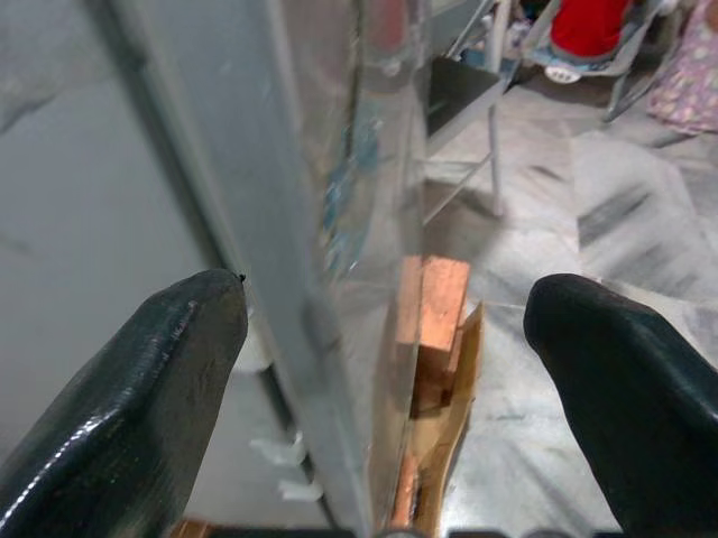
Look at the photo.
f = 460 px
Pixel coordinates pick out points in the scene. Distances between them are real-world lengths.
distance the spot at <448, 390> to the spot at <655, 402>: 816 millimetres
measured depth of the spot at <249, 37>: 116 millimetres
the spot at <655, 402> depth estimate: 63 millimetres
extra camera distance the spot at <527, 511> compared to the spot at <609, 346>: 684 millimetres
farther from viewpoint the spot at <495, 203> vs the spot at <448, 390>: the spot at <495, 203>
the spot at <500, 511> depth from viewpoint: 757 millimetres
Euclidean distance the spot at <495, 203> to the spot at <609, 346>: 1189 millimetres
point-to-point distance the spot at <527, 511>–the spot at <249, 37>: 846 millimetres
